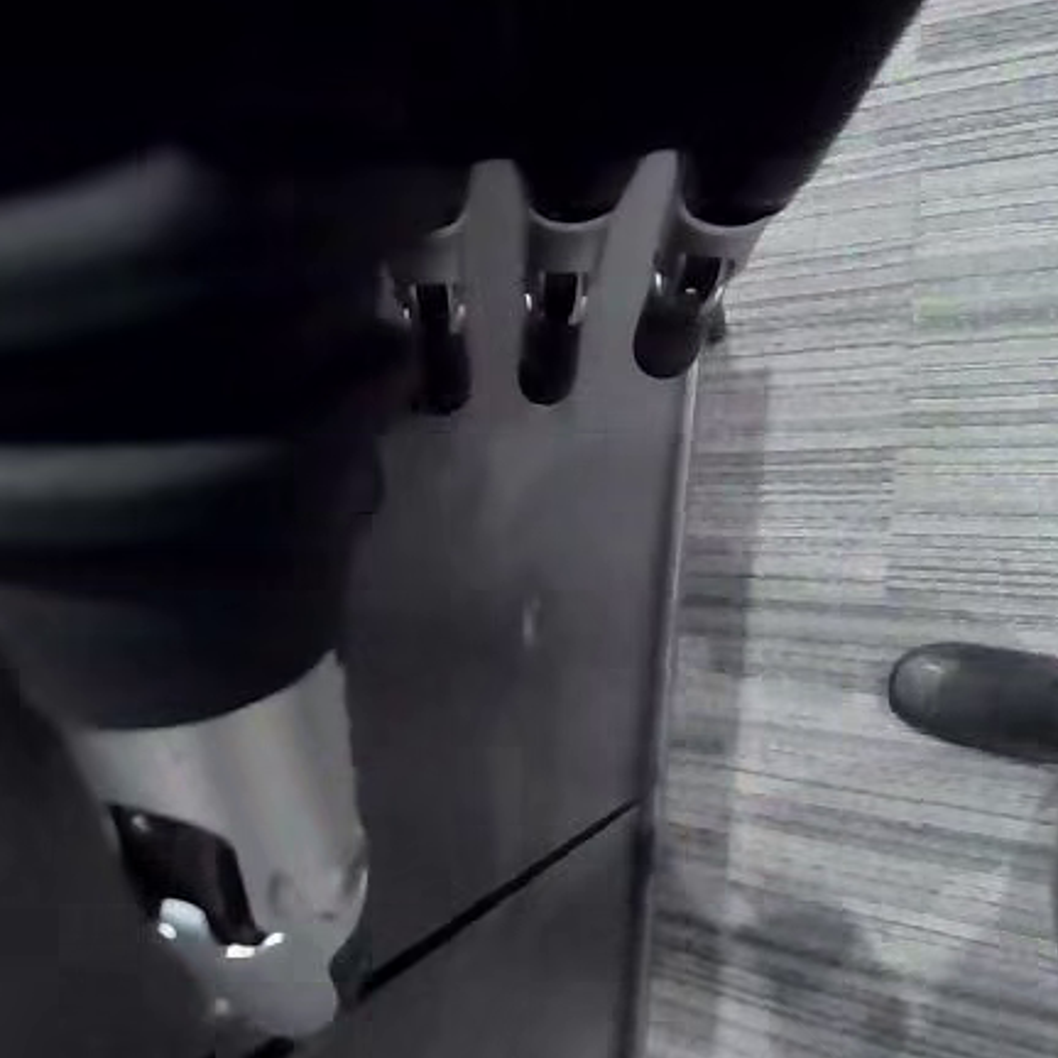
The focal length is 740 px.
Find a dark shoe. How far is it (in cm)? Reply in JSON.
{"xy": [975, 696], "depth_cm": 48.4}
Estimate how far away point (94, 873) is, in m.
0.096
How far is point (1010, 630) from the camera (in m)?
0.496
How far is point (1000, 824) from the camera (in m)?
0.490
